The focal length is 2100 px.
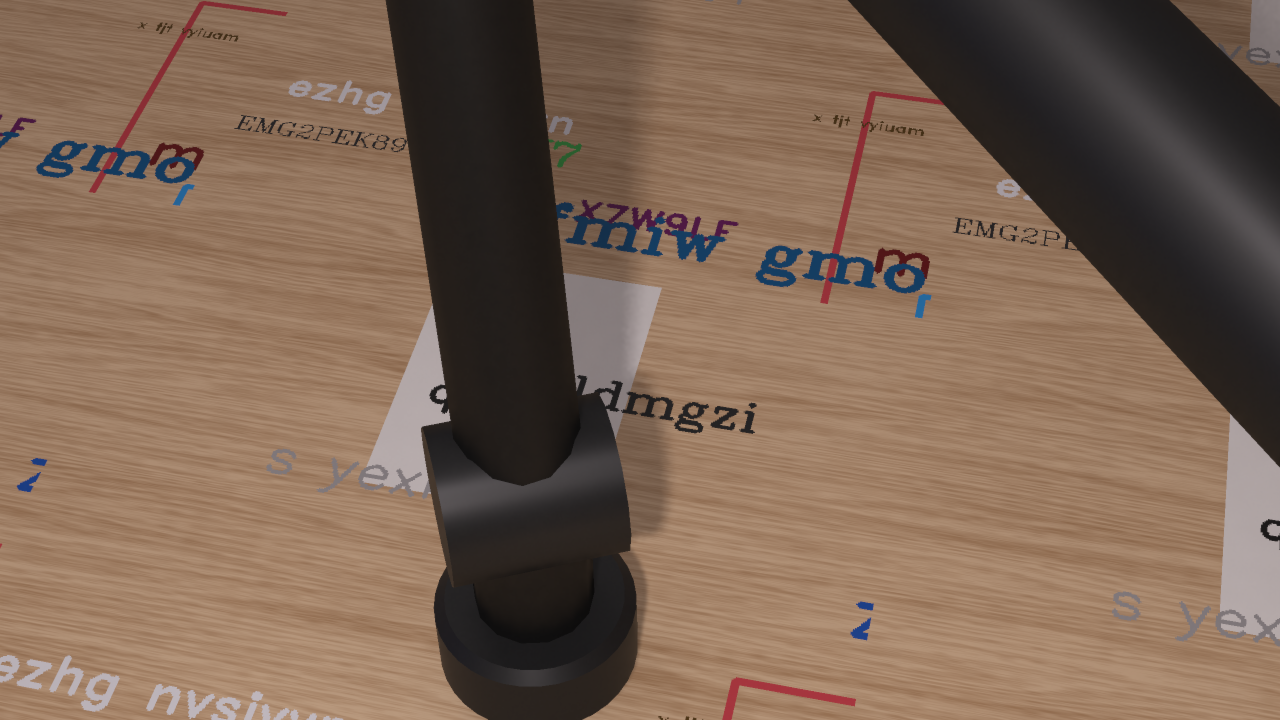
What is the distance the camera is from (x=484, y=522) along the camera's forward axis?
66.0 cm

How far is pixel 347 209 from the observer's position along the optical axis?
2.999ft

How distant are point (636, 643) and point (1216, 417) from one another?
0.835ft

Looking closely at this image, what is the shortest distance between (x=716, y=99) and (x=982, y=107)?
1.948 ft

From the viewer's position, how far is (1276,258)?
33.4cm

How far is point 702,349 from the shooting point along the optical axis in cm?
85.5

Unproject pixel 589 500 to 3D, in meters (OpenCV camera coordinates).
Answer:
(-0.016, 0.045, 0.665)

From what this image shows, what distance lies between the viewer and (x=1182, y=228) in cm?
34.3

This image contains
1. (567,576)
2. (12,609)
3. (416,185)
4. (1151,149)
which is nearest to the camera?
(1151,149)

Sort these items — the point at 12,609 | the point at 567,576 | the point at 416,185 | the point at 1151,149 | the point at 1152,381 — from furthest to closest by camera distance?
the point at 1152,381, the point at 12,609, the point at 567,576, the point at 416,185, the point at 1151,149

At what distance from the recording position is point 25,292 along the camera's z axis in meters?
0.883

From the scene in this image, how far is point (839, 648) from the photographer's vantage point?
75.6 cm

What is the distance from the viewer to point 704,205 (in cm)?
91.2

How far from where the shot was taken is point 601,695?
2.396ft

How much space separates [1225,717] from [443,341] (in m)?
0.309

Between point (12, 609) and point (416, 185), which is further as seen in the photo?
point (12, 609)

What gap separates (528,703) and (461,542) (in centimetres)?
8.6

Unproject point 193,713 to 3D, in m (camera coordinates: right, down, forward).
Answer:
(-0.158, 0.125, 0.742)

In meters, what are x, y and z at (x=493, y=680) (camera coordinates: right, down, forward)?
(-0.050, 0.109, 0.713)

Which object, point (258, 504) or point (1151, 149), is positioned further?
point (258, 504)

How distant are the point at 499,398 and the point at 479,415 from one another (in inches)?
0.40

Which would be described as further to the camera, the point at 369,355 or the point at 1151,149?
the point at 369,355

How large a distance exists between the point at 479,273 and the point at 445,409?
22.5 cm
